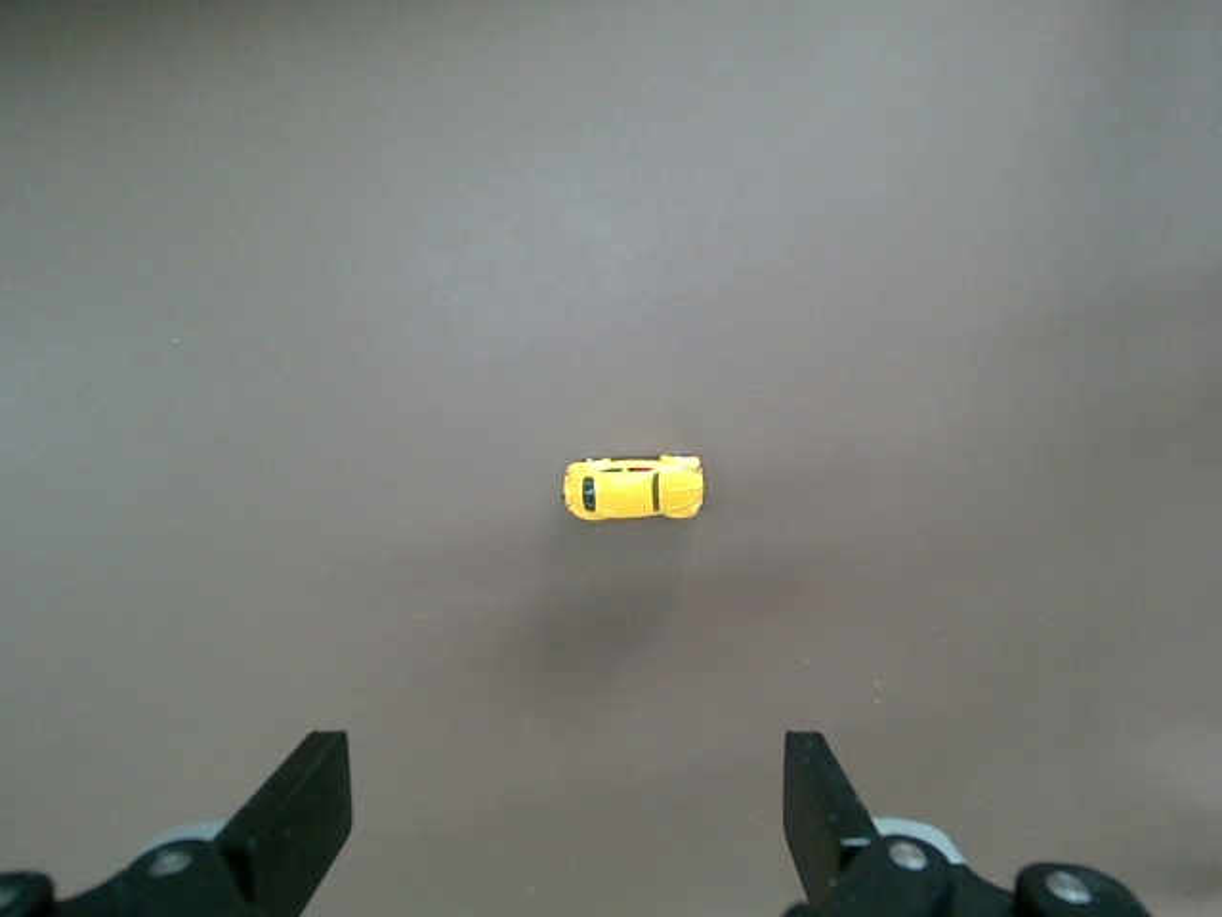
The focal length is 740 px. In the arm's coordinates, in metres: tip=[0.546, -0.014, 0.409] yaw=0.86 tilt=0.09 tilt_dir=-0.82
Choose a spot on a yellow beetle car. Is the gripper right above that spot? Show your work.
Yellow beetle car: at (604, 488)
Going straight down, the gripper lands at: (609, 450)
Offset right in the image ≈ -0.004 m
Offset up in the image ≈ -0.023 m
Image right, in the arm's axes = (cos(yaw), sin(yaw)) = (cos(0.86), sin(0.86)) = (0.652, 0.758)
Image up, in the arm's axes = (-sin(yaw), cos(yaw)) = (-0.758, 0.652)
Move = offset right * image right + offset up * image up = -0.004 * (0.652, 0.758) + (-0.023) * (-0.758, 0.652) = (0.015, -0.018) m
New position = tip + move = (0.546, -0.014) + (0.015, -0.018) = (0.561, -0.032) m
Distance to move = sqrt(0.015^2 + (-0.018)^2) = 0.023 m
Lined up (within 0.02 m)? 0.023 >= 0.02, so no
